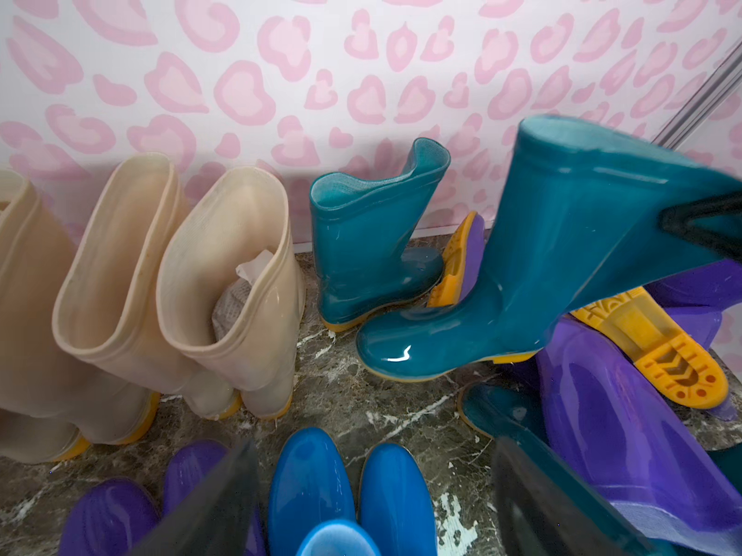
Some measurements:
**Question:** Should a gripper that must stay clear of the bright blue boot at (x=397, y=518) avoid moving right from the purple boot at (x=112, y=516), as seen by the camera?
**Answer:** Yes

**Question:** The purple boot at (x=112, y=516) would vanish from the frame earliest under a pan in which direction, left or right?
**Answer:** Right

